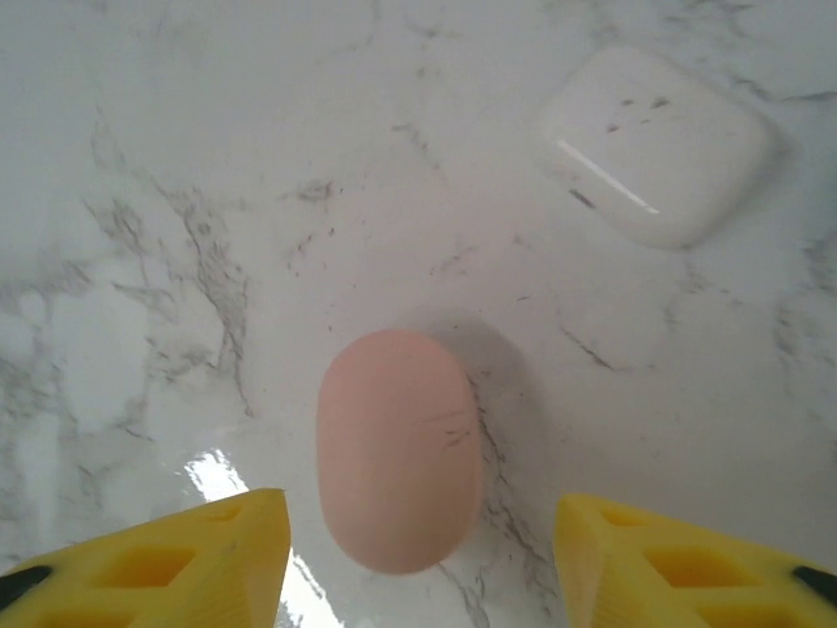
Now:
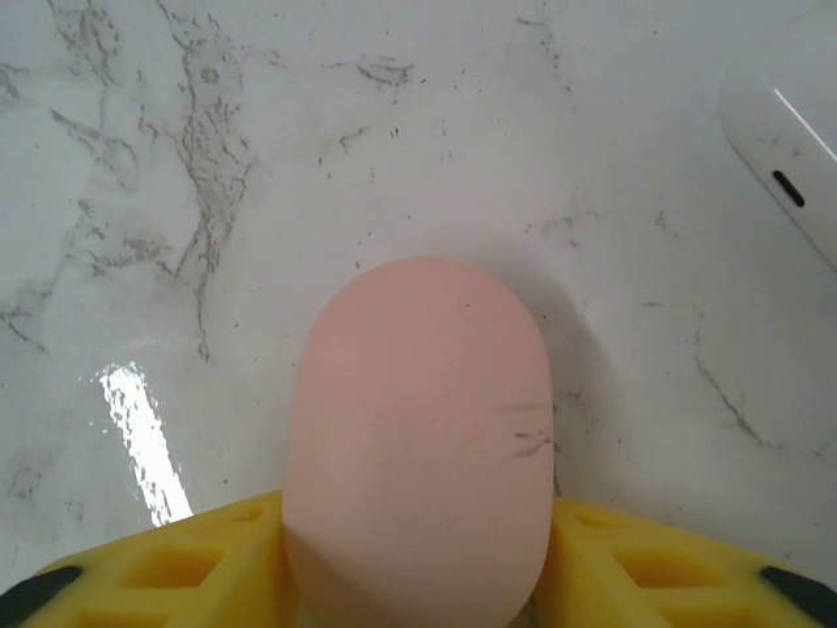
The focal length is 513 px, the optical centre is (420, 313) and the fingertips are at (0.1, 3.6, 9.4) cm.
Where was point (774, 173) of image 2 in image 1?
[570, 191]
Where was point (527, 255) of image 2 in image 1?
[436, 289]
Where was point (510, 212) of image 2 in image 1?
[418, 263]
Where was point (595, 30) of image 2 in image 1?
[445, 119]
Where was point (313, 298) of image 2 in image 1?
[307, 358]
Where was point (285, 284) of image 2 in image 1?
[288, 354]
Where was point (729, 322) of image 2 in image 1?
[574, 295]
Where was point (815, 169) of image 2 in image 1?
[586, 185]
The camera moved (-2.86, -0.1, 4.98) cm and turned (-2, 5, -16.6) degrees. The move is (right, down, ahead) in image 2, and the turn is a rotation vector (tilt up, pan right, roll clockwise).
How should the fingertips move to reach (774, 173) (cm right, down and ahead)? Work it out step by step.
Match in image 1: (570, 191)
Lens distortion: small
Corrected for the turn = (570, 191) rotated by (2, -5, 16.6) degrees = (554, 216)
Shift in x = 554 - 774 = -220 px
Pixels from centre = 554 - 420 = 134 px
Depth = (focal length · move right - pixels from centre · move ahead) / shift = (513 · (-2.86) - 134 · 4.98) / (-220) = (-1467.18 - 667.32) / (-220) = -2134.5 / (-220) = 9.7 cm
Right of the camera = (x - centre x) · depth / focal length = (774 - 420) · 9.7 / 513 = 6.7 cm
Down from the camera = (y - centre y) · depth / focal length = (173 - 313) · 9.7 / 513 = -2.6 cm
From the fingertips = (right, down, depth) - fingertips = (6.7, -2.6, 9.7) - (0.1, 3.6, 9.4) = (6.6, -6.2, 0.3) cm
Between the fingers? no
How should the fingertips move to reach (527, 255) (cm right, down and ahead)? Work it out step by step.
Match in image 1: (436, 289)
Lens distortion: small
Corrected for the turn = (436, 289) rotated by (2, -5, 16.6) degrees = (401, 270)
Shift in x = 401 - 527 = -126 px
Pixels from centre = 401 - 420 = -19 px
Depth = (focal length · move right - pixels from centre · move ahead) / shift = (513 · (-2.86) - (-19) · 4.98) / (-126) = (-1467.18 - (-94.62)) / (-126) = -1372.56 / (-126) = 10.9 cm
Right of the camera = (x - centre x) · depth / focal length = (527 - 420) · 10.9 / 513 = 2.3 cm
Down from the camera = (y - centre y) · depth / focal length = (255 - 313) · 10.9 / 513 = -1.2 cm
From the fingertips = (right, down, depth) - fingertips = (2.3, -1.2, 10.9) - (0.1, 3.6, 9.4) = (2.2, -4.8, 1.5) cm
Between the fingers? no
